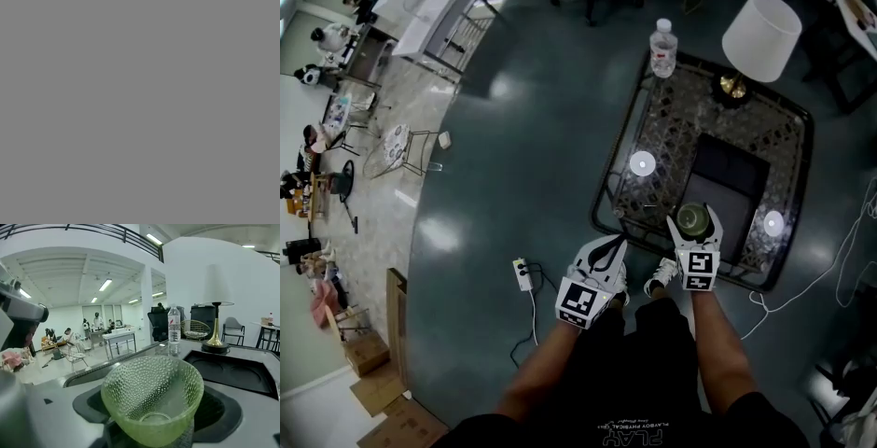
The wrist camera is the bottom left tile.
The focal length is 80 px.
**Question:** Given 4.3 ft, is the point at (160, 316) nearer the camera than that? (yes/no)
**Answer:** No

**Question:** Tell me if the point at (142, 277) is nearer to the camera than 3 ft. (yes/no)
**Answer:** No

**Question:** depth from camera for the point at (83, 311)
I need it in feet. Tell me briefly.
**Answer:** Around 17.7 ft.

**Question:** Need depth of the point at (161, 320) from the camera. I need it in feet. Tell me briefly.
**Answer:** Around 6.2 ft.

